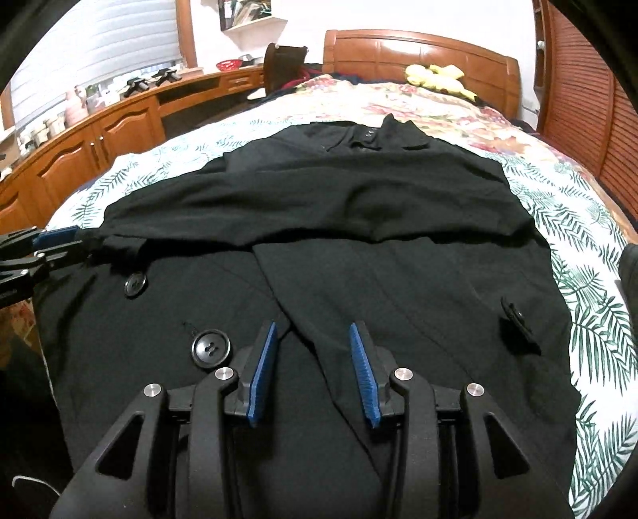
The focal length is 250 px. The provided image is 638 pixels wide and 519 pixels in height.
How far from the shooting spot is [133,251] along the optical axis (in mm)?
157

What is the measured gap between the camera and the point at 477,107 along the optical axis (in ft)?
3.275

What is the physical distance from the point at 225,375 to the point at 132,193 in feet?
0.922

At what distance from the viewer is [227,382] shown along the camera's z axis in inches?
2.86

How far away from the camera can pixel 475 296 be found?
0.129 metres

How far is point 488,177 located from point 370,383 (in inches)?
12.17

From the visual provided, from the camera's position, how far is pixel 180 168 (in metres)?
0.393

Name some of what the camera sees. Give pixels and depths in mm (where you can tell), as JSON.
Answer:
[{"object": "headboard", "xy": [419, 52]}, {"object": "black coat", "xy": [319, 248], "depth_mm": 174}]

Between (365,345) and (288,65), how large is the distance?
162.5cm

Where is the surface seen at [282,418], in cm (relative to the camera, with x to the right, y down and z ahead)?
(-1.4, 6.9, 9.5)

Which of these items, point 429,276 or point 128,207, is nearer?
point 429,276

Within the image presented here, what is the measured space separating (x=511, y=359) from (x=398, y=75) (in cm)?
184.1

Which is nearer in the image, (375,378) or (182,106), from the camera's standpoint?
(375,378)

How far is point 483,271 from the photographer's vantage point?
0.157 m

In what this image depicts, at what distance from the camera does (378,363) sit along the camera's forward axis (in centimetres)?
8.4

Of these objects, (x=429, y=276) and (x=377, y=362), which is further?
(x=429, y=276)

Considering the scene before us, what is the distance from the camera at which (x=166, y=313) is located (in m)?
0.135

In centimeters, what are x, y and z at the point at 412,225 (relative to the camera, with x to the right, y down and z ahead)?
(8.3, -3.3, 19.0)
